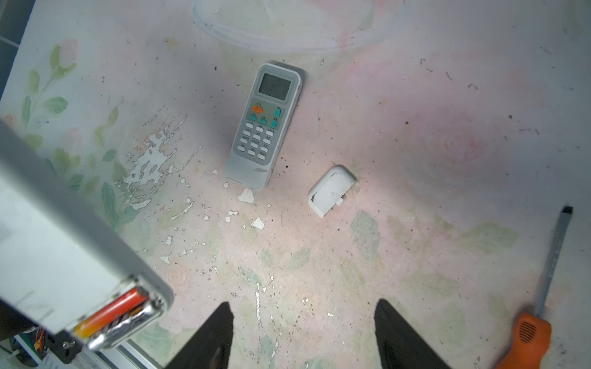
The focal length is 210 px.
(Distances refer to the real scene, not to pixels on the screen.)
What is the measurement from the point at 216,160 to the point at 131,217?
15.2 cm

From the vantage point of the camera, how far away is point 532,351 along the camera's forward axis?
0.18m

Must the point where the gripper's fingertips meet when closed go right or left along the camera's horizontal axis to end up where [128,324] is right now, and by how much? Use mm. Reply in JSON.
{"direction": "left", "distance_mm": 97}

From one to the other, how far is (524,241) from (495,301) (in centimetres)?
6.2

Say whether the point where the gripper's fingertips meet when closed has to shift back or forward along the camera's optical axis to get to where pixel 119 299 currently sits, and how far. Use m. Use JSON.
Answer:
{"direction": "forward", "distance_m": 0.018}

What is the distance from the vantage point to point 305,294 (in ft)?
0.80

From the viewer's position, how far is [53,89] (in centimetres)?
33.3

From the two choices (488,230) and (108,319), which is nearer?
(108,319)

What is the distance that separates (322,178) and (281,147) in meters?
0.06

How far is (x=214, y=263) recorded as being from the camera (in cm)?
26.8

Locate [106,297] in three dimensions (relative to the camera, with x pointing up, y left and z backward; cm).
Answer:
(-5.1, 10.2, -10.9)

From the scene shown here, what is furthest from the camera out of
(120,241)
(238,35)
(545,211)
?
(238,35)

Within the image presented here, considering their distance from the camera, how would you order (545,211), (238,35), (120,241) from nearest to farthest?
(120,241)
(545,211)
(238,35)

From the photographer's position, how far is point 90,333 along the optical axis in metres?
0.12

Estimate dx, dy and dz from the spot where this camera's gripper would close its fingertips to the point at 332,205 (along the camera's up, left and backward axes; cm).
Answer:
(3.8, -3.6, -13.6)

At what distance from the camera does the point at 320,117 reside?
0.805ft

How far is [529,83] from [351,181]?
7.65 inches

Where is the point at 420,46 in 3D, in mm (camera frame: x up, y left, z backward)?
(149, -129, -226)

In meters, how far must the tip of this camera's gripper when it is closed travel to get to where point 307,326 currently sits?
0.18

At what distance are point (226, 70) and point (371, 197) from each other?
0.24m

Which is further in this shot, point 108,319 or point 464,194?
point 464,194

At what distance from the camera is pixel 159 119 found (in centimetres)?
29.1

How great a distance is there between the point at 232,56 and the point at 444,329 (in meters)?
0.39

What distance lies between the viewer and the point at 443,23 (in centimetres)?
22.2

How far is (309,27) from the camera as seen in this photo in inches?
9.88

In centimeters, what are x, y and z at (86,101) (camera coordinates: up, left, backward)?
(13.2, 32.7, -31.9)

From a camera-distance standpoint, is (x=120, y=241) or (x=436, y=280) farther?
(x=436, y=280)
